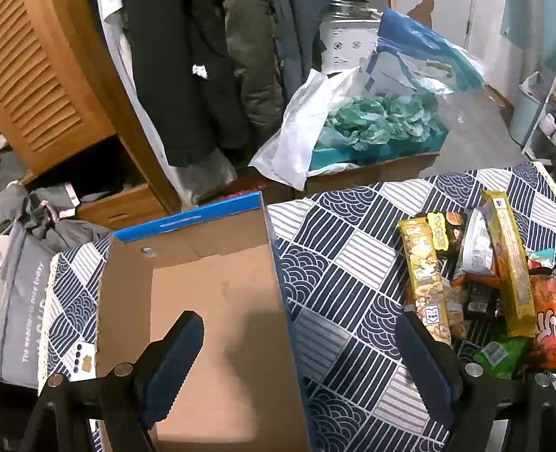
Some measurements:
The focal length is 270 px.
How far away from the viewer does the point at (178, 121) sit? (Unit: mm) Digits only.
511
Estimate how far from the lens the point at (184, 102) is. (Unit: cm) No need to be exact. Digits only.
49
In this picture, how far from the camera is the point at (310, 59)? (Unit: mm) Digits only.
473
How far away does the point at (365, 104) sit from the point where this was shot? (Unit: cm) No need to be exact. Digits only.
48
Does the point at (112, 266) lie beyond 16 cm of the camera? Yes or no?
Yes
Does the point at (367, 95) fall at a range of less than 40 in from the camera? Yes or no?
Yes
